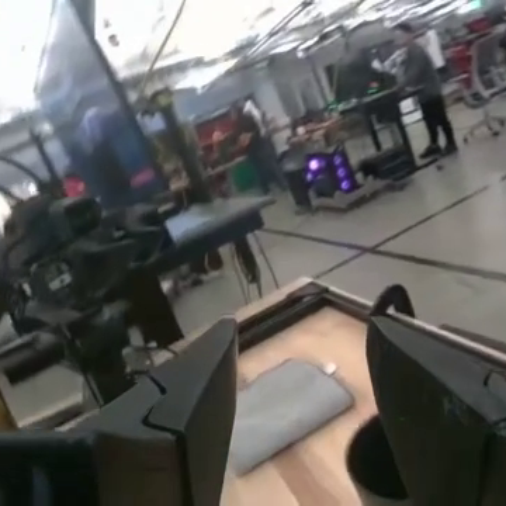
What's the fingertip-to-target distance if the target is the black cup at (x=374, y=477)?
The gap is 0.201 m.

